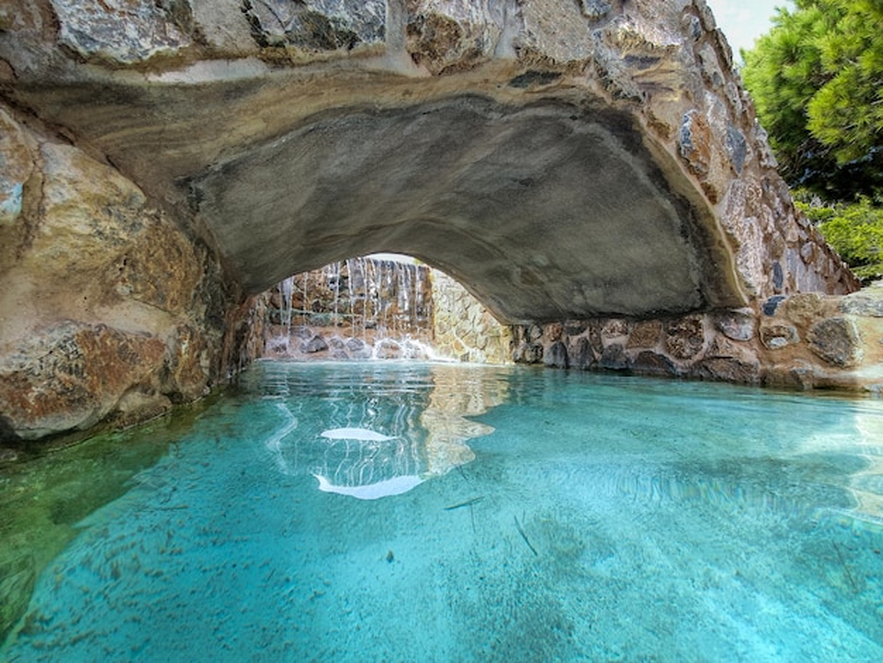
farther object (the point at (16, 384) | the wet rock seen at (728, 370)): the wet rock seen at (728, 370)
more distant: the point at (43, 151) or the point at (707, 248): the point at (707, 248)
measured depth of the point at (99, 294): 1.20 meters
